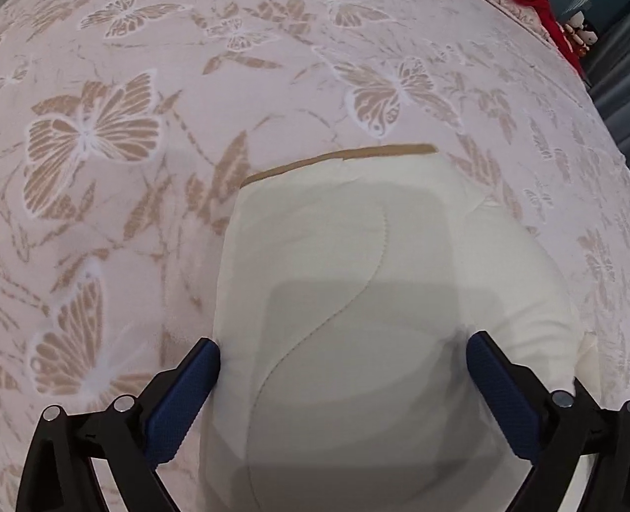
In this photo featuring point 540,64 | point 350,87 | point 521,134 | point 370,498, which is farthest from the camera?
point 540,64

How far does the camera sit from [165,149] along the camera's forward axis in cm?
17.7

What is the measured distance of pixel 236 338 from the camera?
0.430ft

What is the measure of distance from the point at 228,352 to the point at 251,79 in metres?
0.205

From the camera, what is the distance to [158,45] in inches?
8.03

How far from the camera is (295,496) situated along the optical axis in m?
0.104

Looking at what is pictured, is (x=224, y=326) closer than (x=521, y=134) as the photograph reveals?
Yes

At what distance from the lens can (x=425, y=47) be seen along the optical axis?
0.319 m

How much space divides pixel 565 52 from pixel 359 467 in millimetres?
1587

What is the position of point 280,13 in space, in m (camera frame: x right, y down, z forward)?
(-0.045, -0.272, 0.262)

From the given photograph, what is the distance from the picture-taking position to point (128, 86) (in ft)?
0.601

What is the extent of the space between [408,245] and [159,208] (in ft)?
0.469

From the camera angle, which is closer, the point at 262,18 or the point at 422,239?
the point at 422,239

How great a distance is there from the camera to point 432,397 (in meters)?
0.118

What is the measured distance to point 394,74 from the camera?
10.57 inches

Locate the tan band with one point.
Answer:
(340,155)

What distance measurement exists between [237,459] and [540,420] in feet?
0.393

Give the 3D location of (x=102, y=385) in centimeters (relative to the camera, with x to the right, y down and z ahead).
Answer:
(-11.6, 6.9, 12.4)
